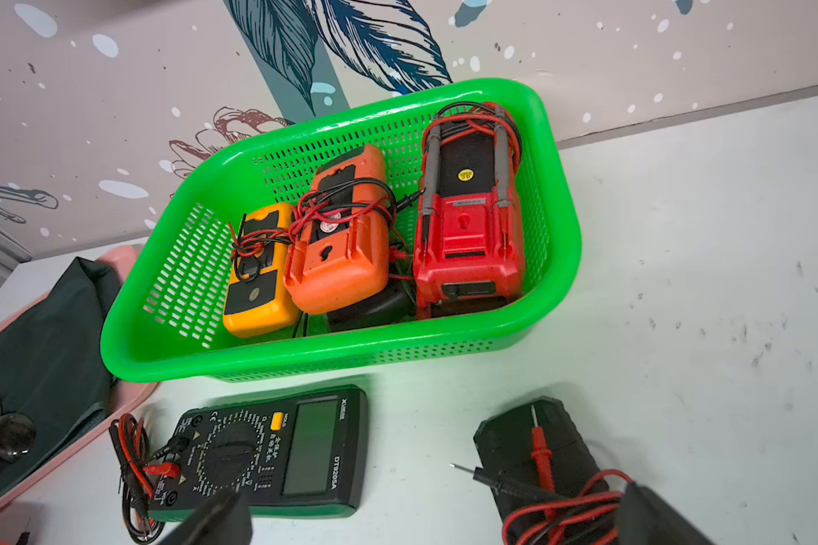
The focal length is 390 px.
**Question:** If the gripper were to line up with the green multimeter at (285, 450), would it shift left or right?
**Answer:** Left for the green multimeter at (285, 450).

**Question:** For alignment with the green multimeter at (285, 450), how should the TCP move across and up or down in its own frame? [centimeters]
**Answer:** To center the green multimeter at (285, 450) on the tool axis, the gripper moves 11.2 cm to the left and 14.6 cm down.

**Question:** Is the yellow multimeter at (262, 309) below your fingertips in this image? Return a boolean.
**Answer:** False.

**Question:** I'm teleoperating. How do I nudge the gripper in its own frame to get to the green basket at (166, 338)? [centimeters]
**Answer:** The hand-frame displacement from the fingertips to the green basket at (166, 338) is 23.9 cm to the left, 10.5 cm down and 22.5 cm forward.

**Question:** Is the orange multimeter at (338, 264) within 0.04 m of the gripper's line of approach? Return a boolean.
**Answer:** False

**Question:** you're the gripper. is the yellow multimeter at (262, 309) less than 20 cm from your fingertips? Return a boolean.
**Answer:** False

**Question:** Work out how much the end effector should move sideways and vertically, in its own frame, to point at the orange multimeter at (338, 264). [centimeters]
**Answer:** Aligning the claw with the orange multimeter at (338, 264) in the gripper frame takes 7.2 cm to the left and 2.9 cm down.

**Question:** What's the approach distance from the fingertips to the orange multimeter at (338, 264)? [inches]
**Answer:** 8.1 in in the pointing direction.

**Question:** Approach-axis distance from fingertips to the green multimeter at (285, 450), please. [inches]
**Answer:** Estimated 5.7 in.

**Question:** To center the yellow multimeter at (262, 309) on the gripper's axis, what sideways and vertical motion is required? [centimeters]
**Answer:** Go 16.0 cm to the left and 9.2 cm down.

